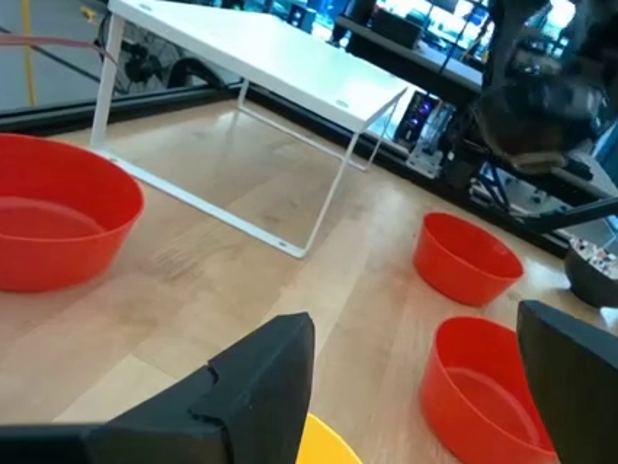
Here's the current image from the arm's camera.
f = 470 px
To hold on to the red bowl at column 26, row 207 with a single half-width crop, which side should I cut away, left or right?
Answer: right
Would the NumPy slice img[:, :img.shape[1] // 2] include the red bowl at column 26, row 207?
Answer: yes
